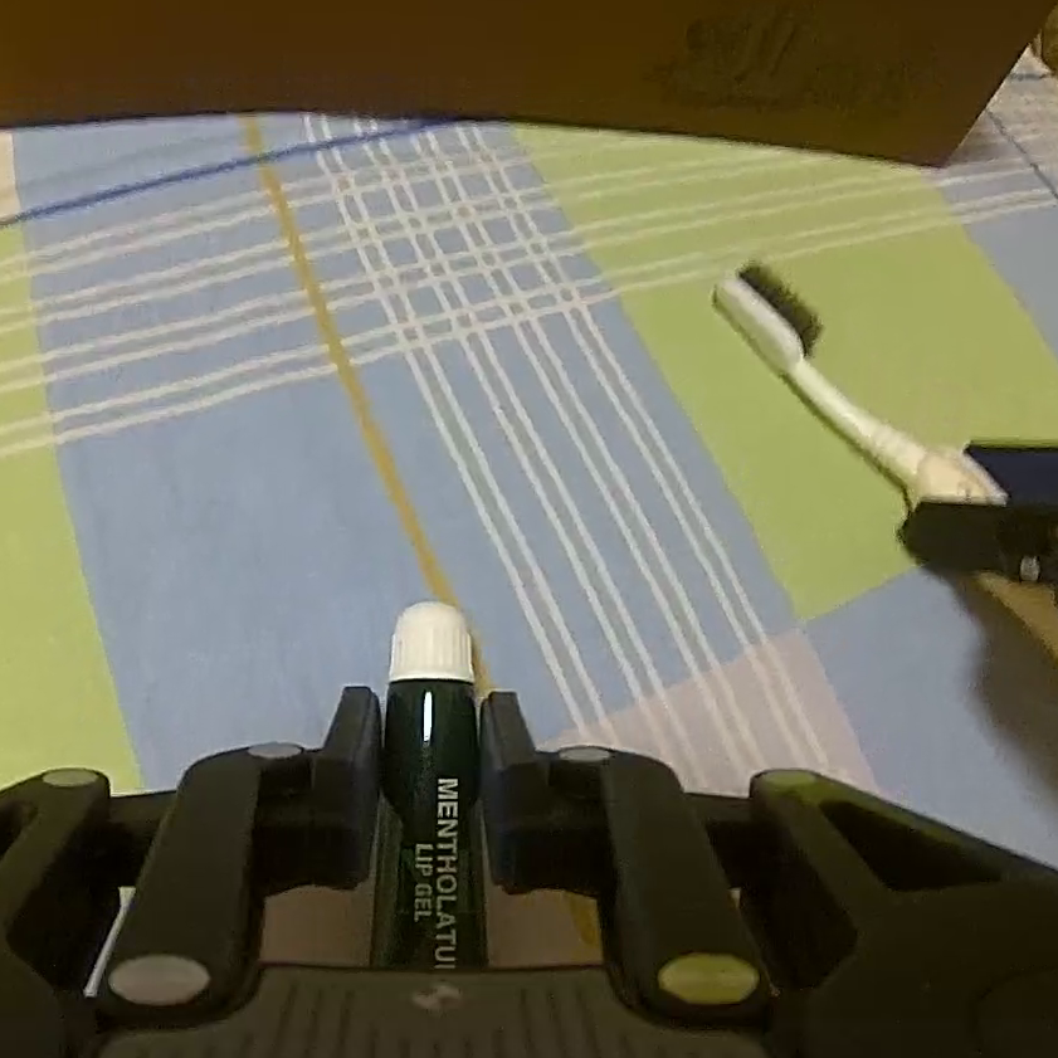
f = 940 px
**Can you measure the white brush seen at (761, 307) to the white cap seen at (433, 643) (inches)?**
5.4 in

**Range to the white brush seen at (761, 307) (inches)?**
9.2 in

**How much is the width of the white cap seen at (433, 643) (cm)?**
1.4 cm

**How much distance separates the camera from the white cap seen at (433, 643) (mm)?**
158 mm

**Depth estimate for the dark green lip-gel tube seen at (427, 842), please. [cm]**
12.8 cm

